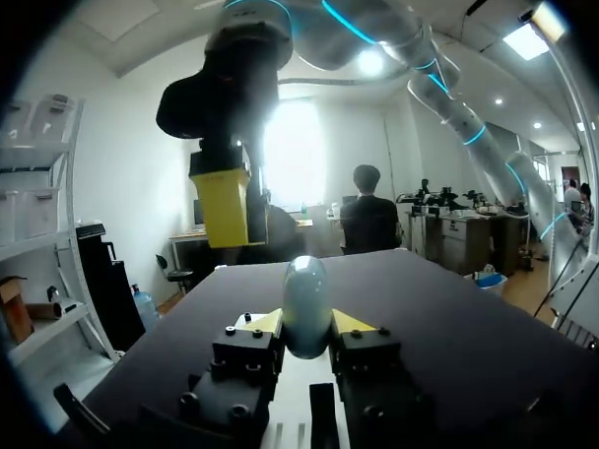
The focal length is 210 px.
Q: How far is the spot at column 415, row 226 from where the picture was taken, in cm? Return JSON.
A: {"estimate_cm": 219}
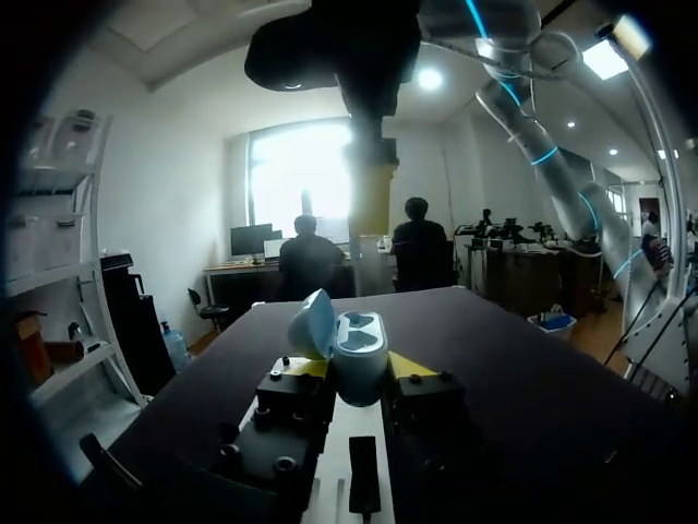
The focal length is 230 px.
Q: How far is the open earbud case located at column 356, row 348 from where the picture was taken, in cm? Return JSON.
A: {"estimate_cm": 10}
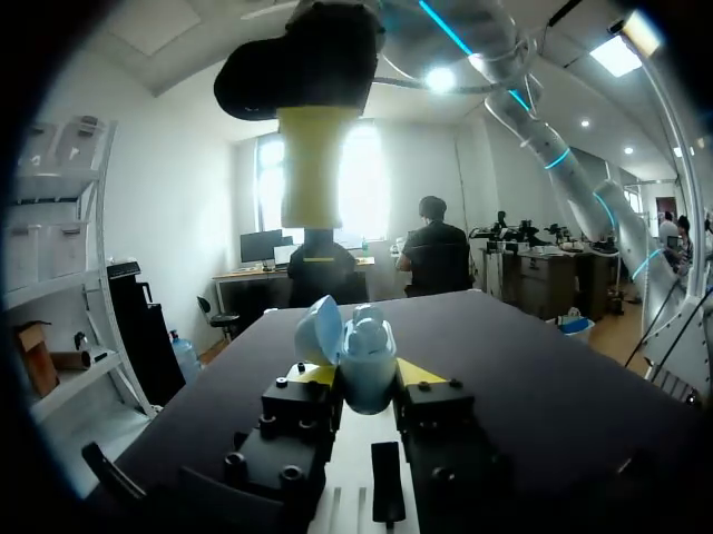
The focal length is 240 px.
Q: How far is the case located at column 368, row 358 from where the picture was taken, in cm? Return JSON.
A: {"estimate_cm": 8}
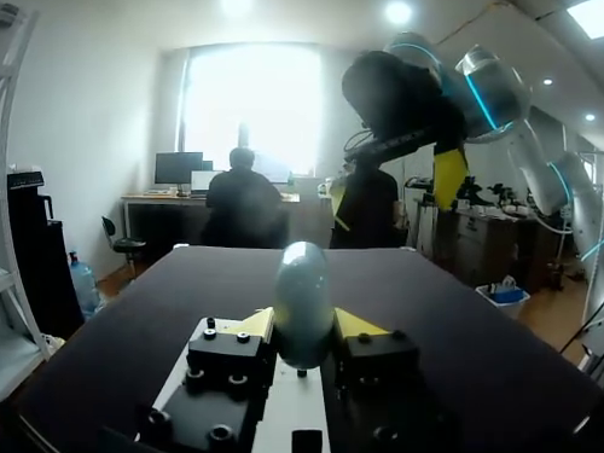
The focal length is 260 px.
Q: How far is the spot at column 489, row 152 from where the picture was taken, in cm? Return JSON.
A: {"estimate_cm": 240}
